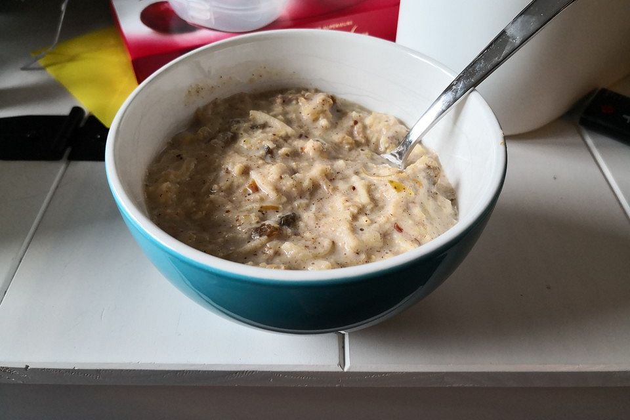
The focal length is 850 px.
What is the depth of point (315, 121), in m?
0.41
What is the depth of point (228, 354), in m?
0.35
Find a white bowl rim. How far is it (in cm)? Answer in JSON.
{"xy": [298, 275], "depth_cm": 29.6}
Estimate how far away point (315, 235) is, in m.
0.35
